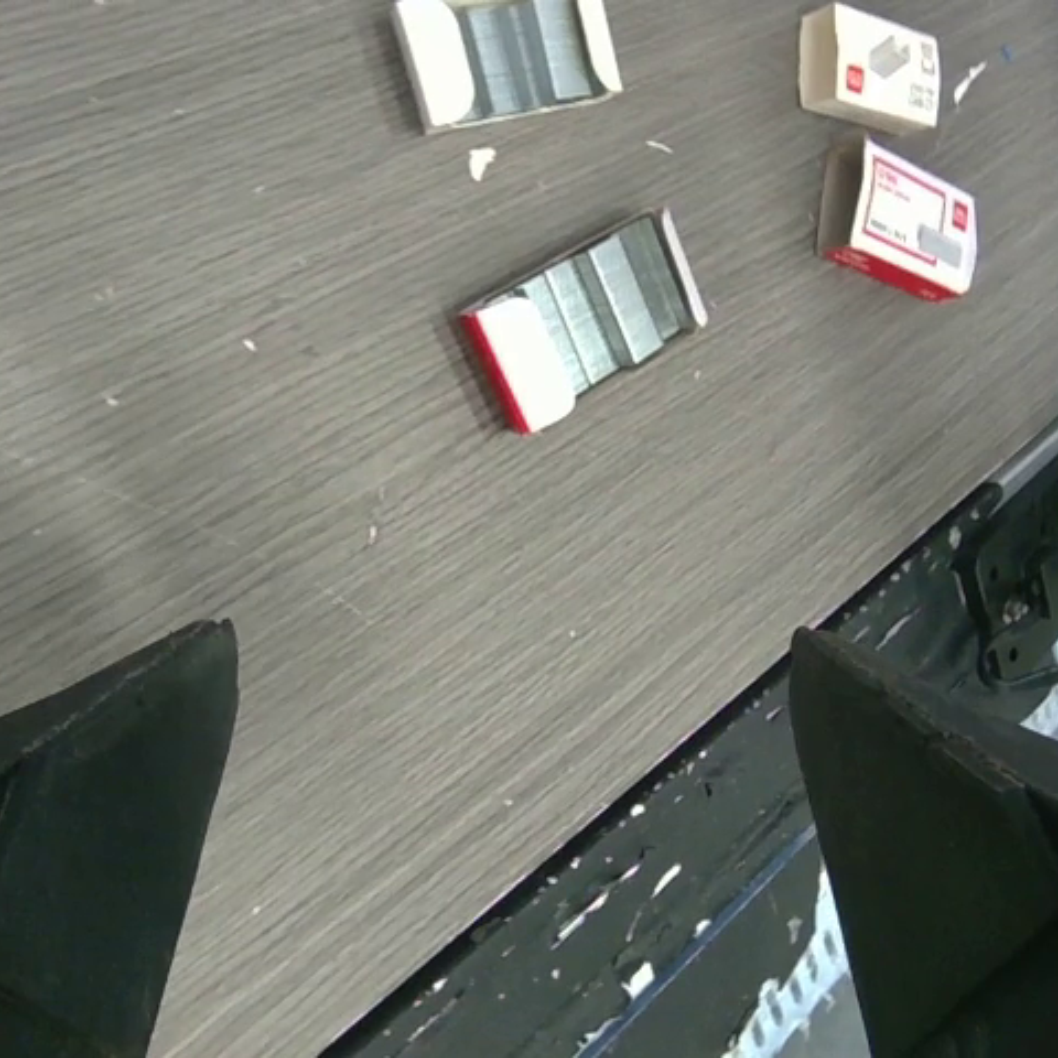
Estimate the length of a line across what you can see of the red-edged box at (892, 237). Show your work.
True size ≈ 4.1 cm
Endpoints: (876, 277), (920, 171)
Size in the image = √((920 - 876)² + (277 - 171)²) = 115 px
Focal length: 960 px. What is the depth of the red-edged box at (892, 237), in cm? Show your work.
Depth = focal length · true size / size in the image = 960 · 4.1 / 115 = 34.2 cm
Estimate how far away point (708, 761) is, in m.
0.323
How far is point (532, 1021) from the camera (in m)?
0.291
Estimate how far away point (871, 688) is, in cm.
11.5
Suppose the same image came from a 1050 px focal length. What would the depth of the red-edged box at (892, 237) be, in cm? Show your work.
Depth = focal length · true size / size in the image = 1050 · 4.1 / 115 = 37.4 cm
